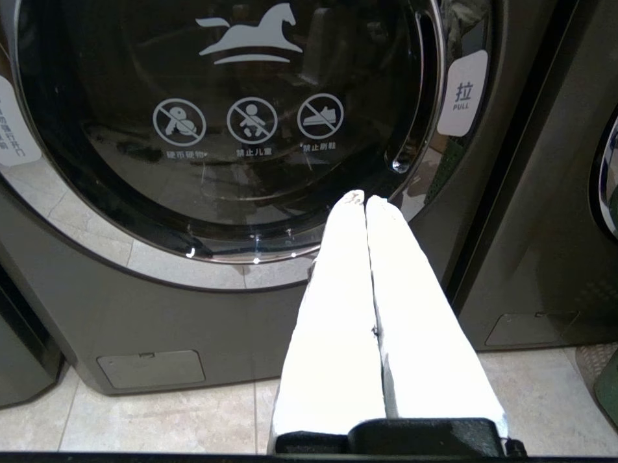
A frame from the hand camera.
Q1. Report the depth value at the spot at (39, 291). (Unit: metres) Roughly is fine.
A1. 0.59

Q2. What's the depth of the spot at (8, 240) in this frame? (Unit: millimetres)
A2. 521

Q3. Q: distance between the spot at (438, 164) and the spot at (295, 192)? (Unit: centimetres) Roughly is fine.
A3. 19

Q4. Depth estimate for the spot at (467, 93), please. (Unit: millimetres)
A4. 476

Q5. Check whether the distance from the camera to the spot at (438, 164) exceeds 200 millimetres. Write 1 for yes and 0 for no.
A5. 1

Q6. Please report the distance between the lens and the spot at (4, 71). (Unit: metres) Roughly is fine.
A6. 0.39

